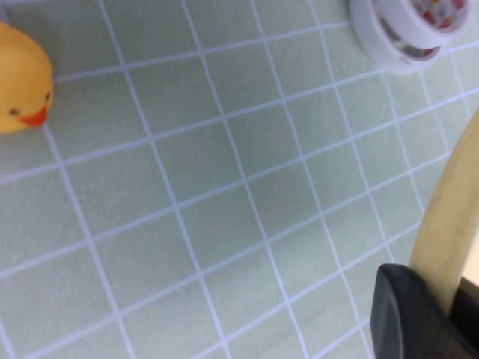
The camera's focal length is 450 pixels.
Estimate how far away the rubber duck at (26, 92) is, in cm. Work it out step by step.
Real size ≈ 4.4 cm
Opposite edges: (26, 35), (26, 129)
Size in pixels = 129 − 35 = 94 px
Depth = focal length × real size ÷ size in pixels = 450 × 4.4 ÷ 94 = 21.1 cm
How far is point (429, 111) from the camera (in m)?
0.37
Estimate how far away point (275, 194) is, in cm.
28.7
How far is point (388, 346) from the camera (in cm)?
10.0
